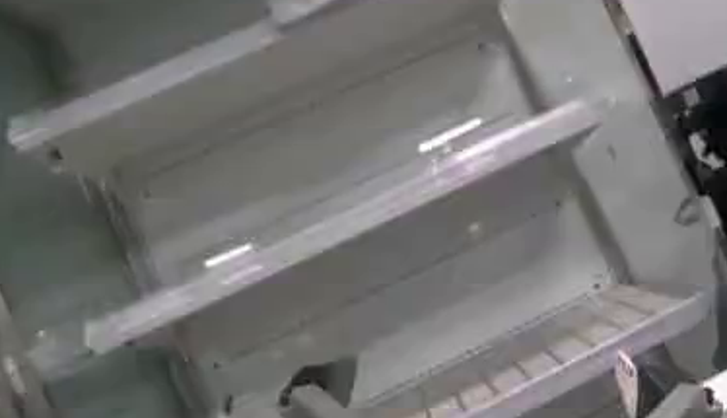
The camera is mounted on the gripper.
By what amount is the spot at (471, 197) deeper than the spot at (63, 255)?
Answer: 9.2 inches
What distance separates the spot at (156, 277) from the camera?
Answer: 54.4 inches
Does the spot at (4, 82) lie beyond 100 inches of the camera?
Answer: nope
